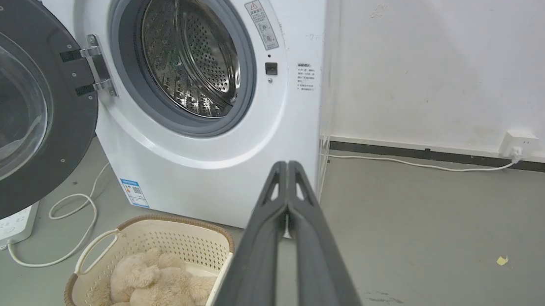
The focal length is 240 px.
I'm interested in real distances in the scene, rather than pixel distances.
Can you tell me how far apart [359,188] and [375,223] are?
0.533ft

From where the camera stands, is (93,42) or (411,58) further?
(411,58)

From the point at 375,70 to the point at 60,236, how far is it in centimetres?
118.3

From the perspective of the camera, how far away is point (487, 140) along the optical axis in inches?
33.86

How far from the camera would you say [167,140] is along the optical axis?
623mm

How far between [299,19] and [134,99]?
436 millimetres

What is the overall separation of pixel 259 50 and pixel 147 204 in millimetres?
616

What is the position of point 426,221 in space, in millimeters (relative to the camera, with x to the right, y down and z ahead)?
(472, 209, 715)

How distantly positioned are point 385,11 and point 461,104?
42.9 centimetres

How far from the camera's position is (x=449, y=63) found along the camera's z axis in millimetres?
776

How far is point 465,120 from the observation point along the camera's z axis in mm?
849

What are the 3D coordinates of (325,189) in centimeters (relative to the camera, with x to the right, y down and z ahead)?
(19.2, 13.0, 86.7)

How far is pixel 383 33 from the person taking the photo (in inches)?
31.11

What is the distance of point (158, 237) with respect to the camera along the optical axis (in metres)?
0.62

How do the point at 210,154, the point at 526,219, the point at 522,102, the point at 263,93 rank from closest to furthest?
the point at 263,93, the point at 210,154, the point at 526,219, the point at 522,102

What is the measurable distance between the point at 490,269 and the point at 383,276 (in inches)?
10.80

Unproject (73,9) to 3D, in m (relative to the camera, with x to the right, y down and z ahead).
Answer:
(-0.409, -0.295, 0.490)

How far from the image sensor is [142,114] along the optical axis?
0.61 metres

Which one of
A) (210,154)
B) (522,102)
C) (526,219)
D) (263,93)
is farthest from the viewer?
(522,102)

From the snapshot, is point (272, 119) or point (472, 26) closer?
point (272, 119)

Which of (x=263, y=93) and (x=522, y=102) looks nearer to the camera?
(x=263, y=93)

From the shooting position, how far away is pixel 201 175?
627mm

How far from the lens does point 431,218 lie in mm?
719
